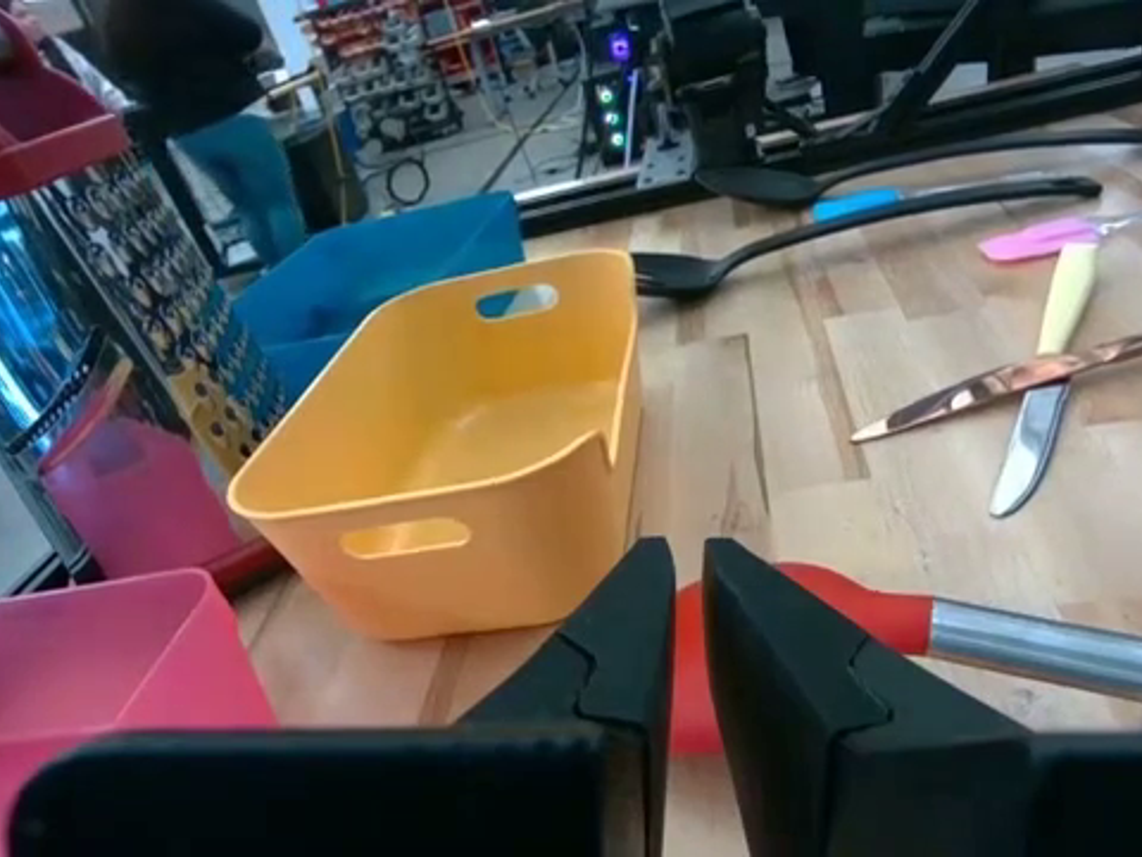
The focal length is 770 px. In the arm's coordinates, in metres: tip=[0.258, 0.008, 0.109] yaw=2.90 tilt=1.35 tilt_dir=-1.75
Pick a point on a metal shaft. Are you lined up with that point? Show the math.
Metal shaft: at (1097, 667)
Going straight down, the gripper lands: below the image
Offset right in the image ≈ 0.086 m
Offset up in the image ≈ 0.045 m
Image right, in the arm's axes = (cos(yaw), sin(yaw)) = (cos(2.90), sin(2.90)) = (-0.971, 0.239)
Image up, in the arm's axes = (-sin(yaw), cos(yaw)) = (-0.239, -0.971)
Move = offset right · image right + offset up · image up = 0.086 · (-0.971, 0.239) + 0.045 · (-0.239, -0.971) = (-0.094, -0.023) m
New position = tip + move = (0.258, 0.008) + (-0.094, -0.023) = (0.164, -0.015) m
Distance to move = √((-0.094)² + (-0.023)²) = 0.097 m
Lined up (within 0.02 m)? 0.097 ≥ 0.02, so no
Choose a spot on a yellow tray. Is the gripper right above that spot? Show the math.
Yellow tray: at (500, 515)
Going straight down, the gripper lands: below the image
Offset right in the image ≈ -0.072 m
Offset up in the image ≈ 0.128 m
Image right, in the arm's axes = (cos(yaw), sin(yaw)) = (cos(2.90), sin(2.90)) = (-0.971, 0.239)
Image up, in the arm's axes = (-sin(yaw), cos(yaw)) = (-0.239, -0.971)
Move = offset right · image right + offset up · image up = -0.072 · (-0.971, 0.239) + 0.128 · (-0.239, -0.971) = (0.039, -0.141) m
New position = tip + move = (0.258, 0.008) + (0.039, -0.141) = (0.297, -0.133) m
Distance to move = √(0.039² + (-0.141)²) = 0.146 m
Lined up (within 0.02 m)? 0.146 ≥ 0.02, so no
